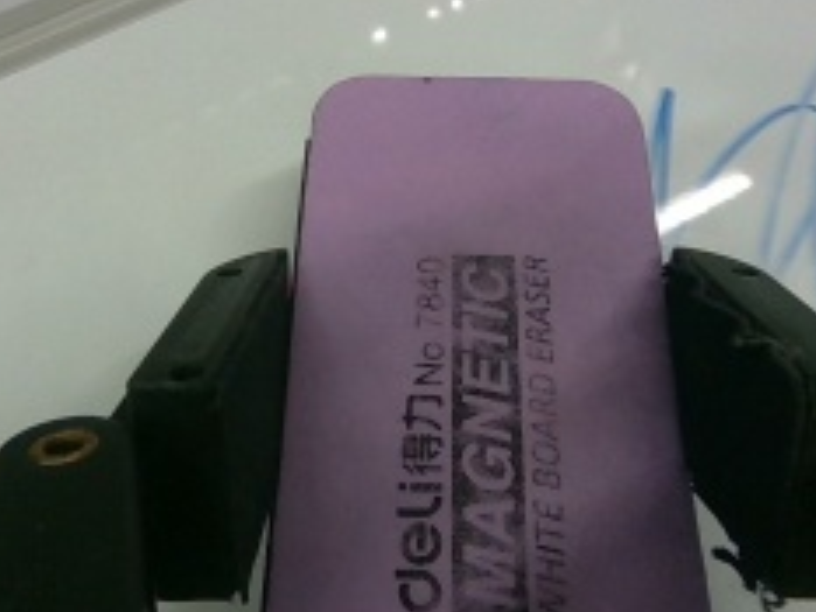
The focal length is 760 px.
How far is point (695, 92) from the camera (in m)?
0.15
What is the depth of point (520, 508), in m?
0.08
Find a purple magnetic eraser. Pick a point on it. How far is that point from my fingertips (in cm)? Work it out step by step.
Where the fingertips would meet: pixel (471, 334), depth ~ 11.4 cm
Purple magnetic eraser: pixel (485, 578), depth ~ 7.7 cm
Forward = object depth - fingertip depth = 7.7 - 11.4 = -3.7 cm
Right of the fingertips ~ -0.2 cm
Down from the fingertips ~ 2.2 cm
Distance = sqrt(forward**2 + right**2 + down**2) = sqrt((-3.7)**2 + (-0.2)**2 + 2.2**2) = 4.3 cm
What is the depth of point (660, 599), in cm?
7.6
